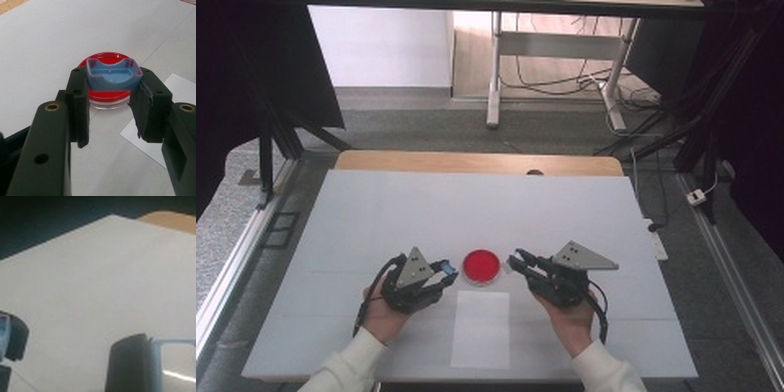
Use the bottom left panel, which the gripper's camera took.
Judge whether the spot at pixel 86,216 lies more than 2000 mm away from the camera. no
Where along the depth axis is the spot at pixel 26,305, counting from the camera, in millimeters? 448 mm
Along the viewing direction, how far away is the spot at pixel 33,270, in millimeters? 525 mm
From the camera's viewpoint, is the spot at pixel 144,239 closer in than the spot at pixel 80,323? no
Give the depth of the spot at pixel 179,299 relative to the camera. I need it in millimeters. 404 mm
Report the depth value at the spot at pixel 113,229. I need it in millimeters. 599 mm
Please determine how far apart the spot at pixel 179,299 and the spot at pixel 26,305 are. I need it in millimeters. 159 mm
